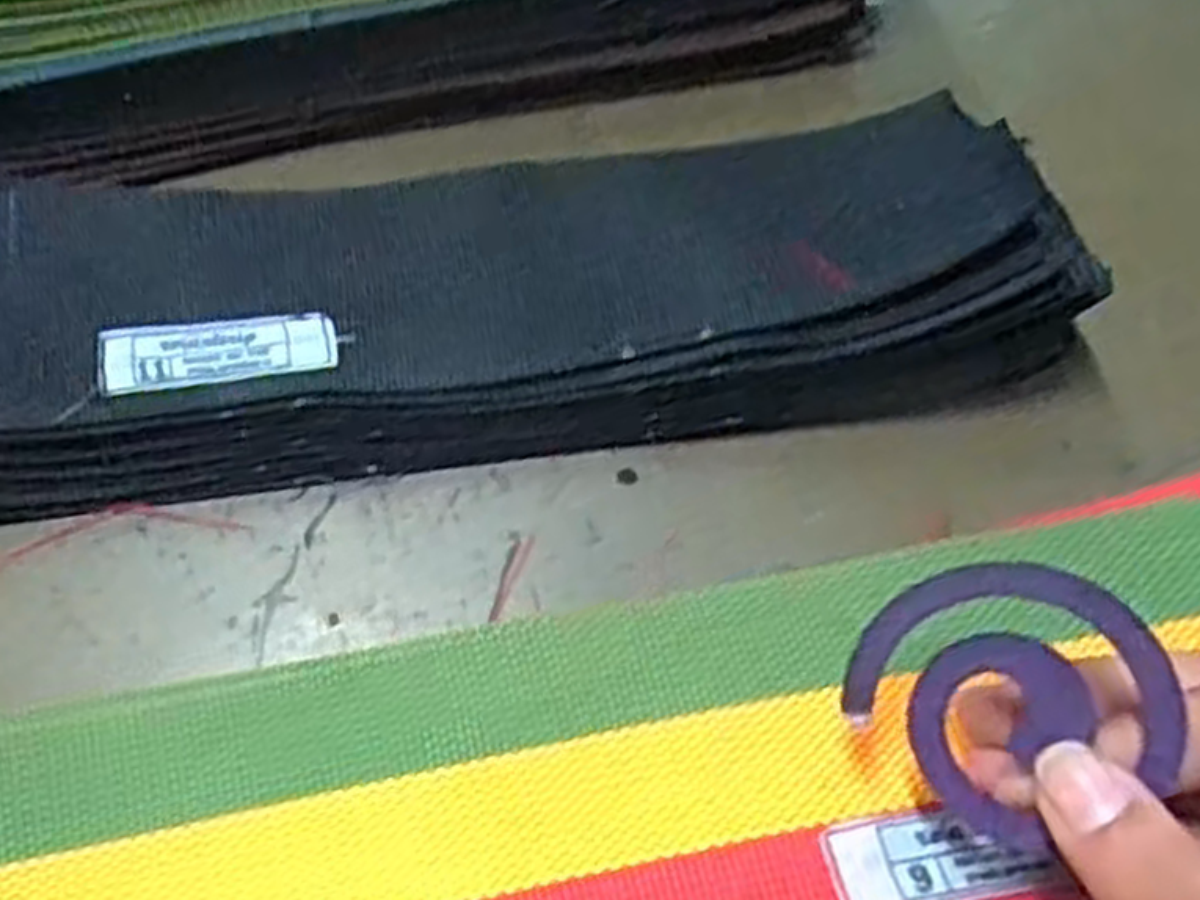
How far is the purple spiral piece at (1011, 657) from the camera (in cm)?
22.6
